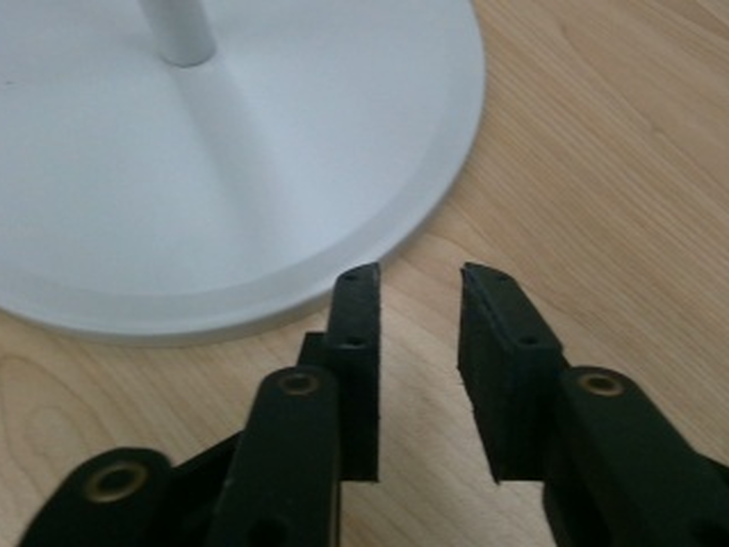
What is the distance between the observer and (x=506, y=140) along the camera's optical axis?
17.7cm

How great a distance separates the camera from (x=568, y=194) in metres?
0.17

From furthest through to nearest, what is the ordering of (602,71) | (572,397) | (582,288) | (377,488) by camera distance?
(602,71), (582,288), (377,488), (572,397)

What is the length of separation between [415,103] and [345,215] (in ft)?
0.16

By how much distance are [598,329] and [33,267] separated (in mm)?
171

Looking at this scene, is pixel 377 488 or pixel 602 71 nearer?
pixel 377 488

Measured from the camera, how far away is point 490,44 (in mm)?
194

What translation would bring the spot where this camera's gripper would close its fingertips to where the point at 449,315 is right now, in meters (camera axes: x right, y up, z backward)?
(0.014, -0.007, -0.041)

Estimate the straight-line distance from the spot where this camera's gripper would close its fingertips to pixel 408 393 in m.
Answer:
0.04

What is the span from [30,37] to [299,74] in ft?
0.32

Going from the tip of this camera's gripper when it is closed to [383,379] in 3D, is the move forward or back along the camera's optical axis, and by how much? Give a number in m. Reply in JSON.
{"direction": "forward", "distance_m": 0.034}

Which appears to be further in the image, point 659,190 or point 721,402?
point 659,190

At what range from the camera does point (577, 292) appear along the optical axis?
15.7 centimetres

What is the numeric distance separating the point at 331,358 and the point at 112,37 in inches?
6.48

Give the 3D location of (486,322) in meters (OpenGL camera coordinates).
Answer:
(0.021, -0.008, -0.083)

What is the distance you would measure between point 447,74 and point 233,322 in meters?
0.11

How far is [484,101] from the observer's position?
184 millimetres

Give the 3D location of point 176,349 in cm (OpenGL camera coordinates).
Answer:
(-5.5, -2.3, -14.8)

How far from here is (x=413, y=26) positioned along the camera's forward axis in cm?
18.1

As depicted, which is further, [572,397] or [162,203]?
[162,203]

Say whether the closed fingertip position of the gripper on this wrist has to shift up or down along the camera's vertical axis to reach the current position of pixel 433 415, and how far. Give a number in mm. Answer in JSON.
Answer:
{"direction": "down", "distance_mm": 35}

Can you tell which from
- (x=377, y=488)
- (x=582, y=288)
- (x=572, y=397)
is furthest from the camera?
(x=582, y=288)

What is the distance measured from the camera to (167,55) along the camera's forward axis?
0.17m

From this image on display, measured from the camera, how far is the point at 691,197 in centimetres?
17.0

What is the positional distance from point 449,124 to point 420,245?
1.68 inches

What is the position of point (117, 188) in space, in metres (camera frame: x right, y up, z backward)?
(-0.077, 0.027, -0.156)

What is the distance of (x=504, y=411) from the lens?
75 mm
